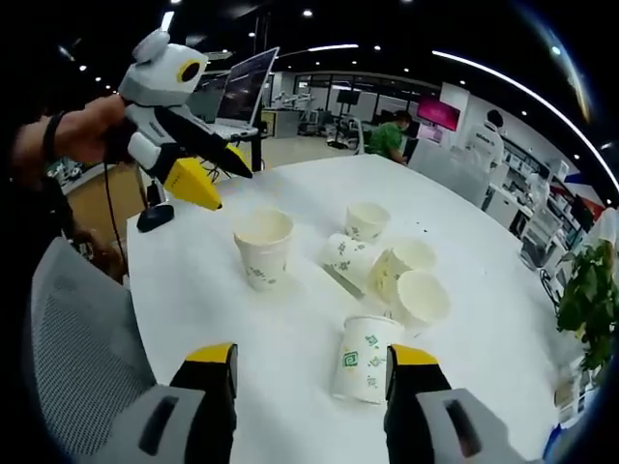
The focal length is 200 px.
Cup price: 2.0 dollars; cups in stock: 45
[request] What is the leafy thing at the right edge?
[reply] It is a green plant.
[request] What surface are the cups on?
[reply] A white table
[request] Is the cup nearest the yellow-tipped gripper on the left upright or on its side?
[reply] That cup is upright.
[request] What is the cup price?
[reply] The cup price is 2.0 dollars.
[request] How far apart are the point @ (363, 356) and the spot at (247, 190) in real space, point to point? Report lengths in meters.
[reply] around 0.480 m
